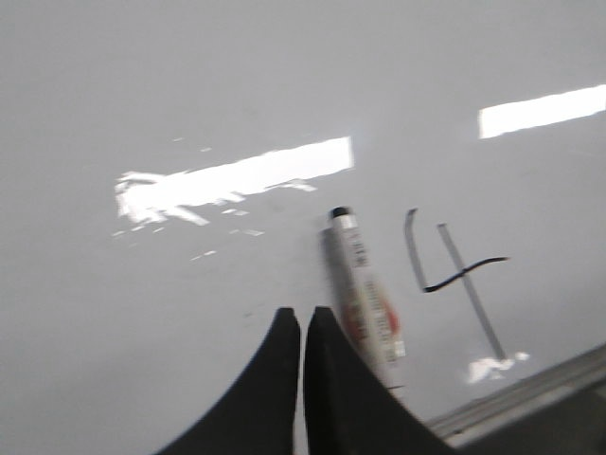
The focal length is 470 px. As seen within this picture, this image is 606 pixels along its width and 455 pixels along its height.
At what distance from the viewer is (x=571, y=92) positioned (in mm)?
427

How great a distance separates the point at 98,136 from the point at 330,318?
22.6 centimetres

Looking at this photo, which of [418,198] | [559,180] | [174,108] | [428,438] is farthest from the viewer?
[559,180]

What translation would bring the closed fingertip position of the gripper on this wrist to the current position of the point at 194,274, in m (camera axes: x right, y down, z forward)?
(-0.061, 0.004, 0.148)

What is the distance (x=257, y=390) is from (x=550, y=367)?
0.291 metres

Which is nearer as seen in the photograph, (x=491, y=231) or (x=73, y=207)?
(x=73, y=207)

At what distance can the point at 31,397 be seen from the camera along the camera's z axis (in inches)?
8.75

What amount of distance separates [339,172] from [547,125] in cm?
20.4

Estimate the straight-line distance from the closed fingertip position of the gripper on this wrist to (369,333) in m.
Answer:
0.146

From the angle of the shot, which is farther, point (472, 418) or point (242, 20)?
point (242, 20)

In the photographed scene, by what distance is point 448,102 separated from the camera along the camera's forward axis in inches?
14.78

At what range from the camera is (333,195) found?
0.311 m

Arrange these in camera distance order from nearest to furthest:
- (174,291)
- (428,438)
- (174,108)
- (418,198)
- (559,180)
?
(428,438) < (174,291) < (174,108) < (418,198) < (559,180)

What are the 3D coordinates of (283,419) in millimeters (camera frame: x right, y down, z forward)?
(-3, 31, 69)

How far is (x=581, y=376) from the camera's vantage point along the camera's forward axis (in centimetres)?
30.2

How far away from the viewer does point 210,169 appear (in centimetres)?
29.3

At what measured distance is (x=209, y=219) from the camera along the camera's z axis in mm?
280

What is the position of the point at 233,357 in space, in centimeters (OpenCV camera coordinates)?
(-3.8, 8.0, 25.3)

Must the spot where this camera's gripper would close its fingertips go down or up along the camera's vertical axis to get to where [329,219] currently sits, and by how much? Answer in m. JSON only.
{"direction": "up", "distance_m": 0.026}

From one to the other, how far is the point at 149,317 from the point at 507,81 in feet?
1.133

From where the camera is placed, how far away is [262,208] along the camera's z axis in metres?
0.293

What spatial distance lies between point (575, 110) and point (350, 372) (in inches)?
16.67

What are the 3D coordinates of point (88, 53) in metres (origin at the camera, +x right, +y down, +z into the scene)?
(-0.136, -0.098, 0.299)

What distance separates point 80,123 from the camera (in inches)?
11.02

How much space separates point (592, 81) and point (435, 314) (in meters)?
0.303

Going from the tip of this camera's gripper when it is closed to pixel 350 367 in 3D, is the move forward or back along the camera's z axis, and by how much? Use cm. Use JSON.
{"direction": "back", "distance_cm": 3.1}

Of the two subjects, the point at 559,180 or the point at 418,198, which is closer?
the point at 418,198
